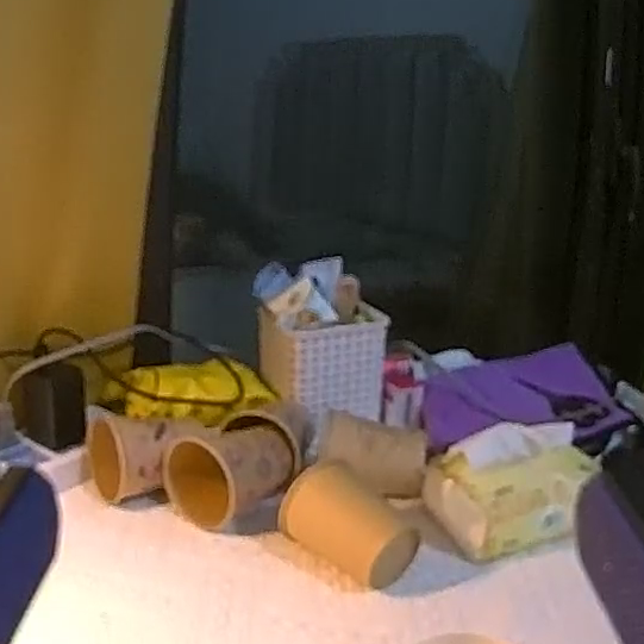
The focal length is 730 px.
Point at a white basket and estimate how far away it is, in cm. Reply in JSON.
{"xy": [319, 367], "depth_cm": 65.7}
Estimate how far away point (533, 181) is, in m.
1.24
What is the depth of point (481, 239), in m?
1.18
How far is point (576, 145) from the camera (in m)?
1.19
